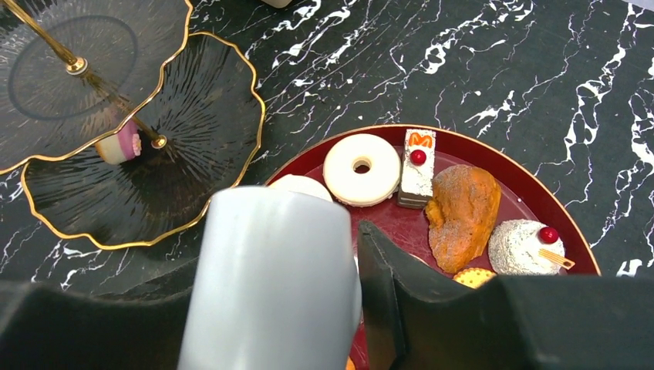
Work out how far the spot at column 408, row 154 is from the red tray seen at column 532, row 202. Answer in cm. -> 11.6 cm
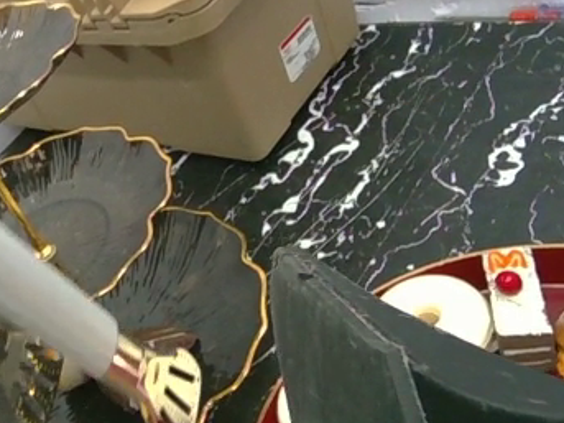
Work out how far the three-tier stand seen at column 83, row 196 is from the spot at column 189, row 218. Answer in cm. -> 10.7 cm
